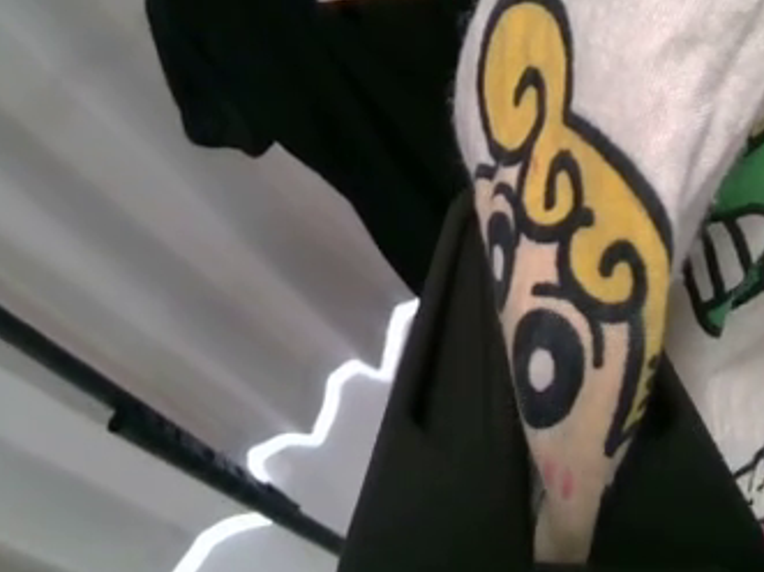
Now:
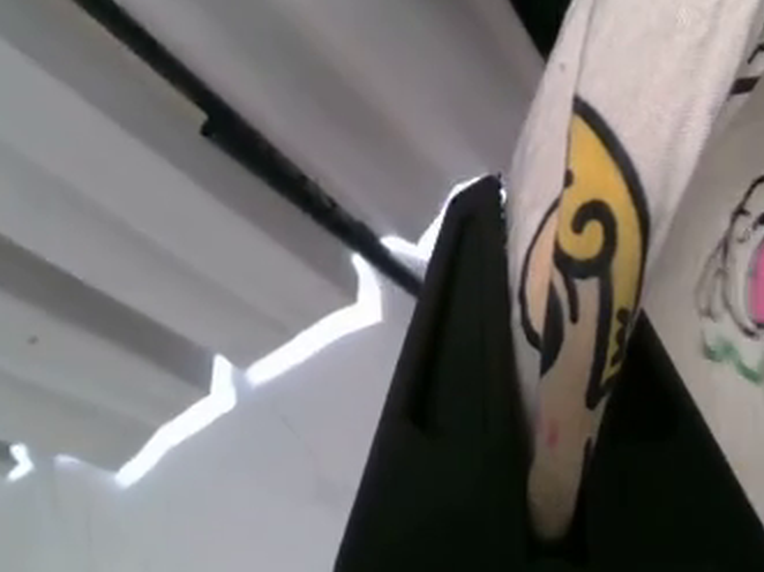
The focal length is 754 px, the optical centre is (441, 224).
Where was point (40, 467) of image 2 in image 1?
out of view
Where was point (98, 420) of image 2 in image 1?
out of view
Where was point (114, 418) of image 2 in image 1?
out of view
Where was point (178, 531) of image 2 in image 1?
out of view
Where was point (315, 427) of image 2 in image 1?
out of view
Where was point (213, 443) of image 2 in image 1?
out of view
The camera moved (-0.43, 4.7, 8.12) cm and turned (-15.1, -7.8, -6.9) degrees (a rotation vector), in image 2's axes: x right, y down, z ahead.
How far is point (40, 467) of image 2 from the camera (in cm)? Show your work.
Same point in image 1: out of view, so can't triangulate
Estimated depth ≈ 156.6 cm
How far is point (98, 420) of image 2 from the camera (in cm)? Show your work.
Same point in image 1: out of view, so can't triangulate
Estimated depth ≈ 152.4 cm
